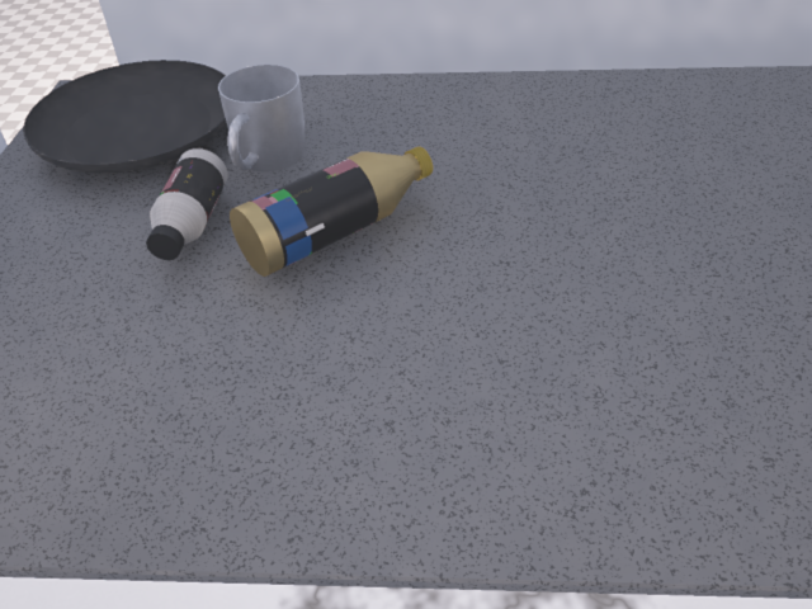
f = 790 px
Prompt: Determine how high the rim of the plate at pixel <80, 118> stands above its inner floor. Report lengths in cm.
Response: roughly 2.6 centimetres

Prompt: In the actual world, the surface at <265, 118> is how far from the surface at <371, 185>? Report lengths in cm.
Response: roughly 15.0 centimetres

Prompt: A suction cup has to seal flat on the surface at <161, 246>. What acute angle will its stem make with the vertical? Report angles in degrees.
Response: roughly 90°

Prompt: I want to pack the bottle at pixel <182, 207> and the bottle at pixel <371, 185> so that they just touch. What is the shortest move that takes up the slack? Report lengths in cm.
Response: roughly 3.5 centimetres

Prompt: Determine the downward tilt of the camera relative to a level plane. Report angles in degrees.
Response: roughly 43°

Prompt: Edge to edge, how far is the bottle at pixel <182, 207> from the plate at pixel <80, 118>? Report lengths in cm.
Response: roughly 3.0 centimetres

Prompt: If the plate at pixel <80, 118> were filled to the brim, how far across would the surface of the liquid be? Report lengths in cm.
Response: roughly 22.6 centimetres

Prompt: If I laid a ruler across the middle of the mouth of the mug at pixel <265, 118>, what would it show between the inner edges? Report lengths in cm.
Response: roughly 7.8 centimetres

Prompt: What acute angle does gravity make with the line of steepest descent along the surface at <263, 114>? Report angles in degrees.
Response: roughly 1°

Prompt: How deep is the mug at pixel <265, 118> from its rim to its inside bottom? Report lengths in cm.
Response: roughly 7.9 centimetres

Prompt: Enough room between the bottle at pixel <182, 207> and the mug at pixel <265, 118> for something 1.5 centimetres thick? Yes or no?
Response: no

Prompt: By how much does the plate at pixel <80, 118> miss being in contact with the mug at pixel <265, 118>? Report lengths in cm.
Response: roughly 1.5 centimetres

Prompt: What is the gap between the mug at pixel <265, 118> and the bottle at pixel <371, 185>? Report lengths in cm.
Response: roughly 8.2 centimetres

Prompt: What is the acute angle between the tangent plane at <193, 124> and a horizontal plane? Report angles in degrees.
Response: roughly 0°

